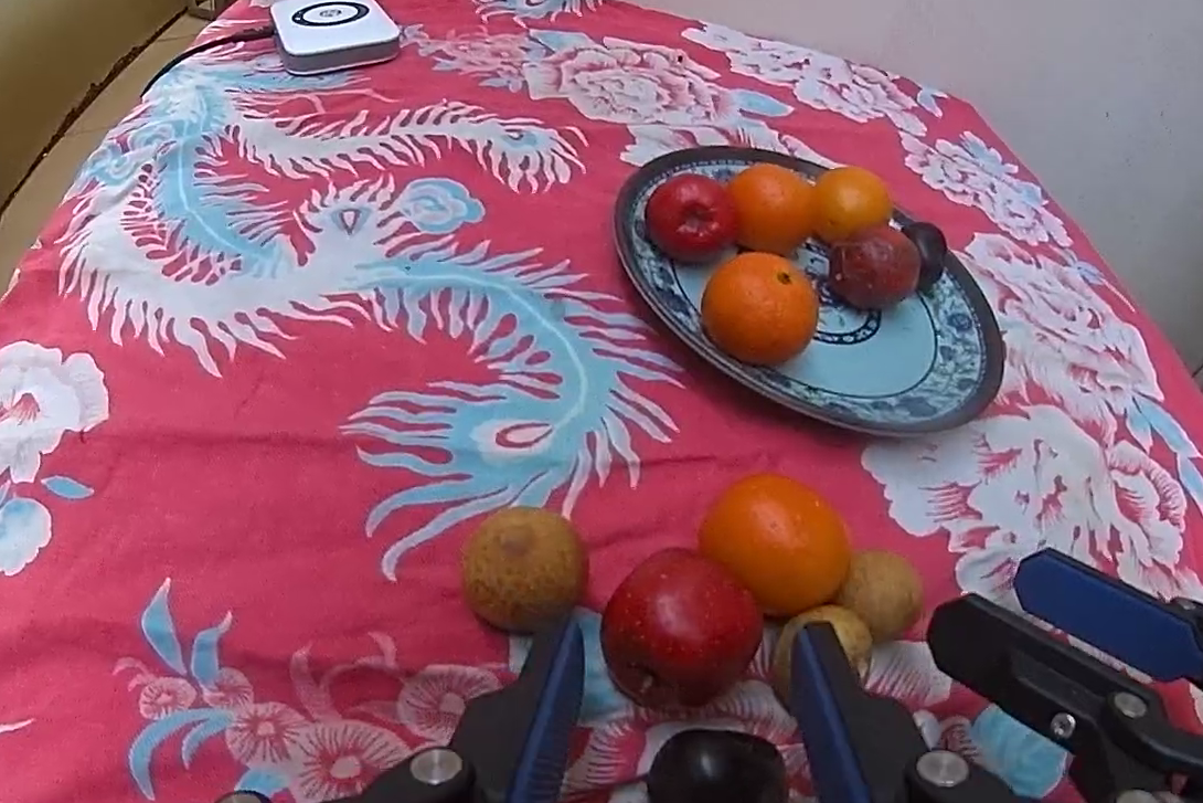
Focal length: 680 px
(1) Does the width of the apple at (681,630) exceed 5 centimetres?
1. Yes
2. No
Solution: 2
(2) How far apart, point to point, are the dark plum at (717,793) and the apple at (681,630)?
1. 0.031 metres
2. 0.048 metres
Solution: 1
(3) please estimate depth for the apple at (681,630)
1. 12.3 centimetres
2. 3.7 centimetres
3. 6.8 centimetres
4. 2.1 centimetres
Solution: 1
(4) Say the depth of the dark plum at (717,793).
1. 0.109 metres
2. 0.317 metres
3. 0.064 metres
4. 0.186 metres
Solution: 1
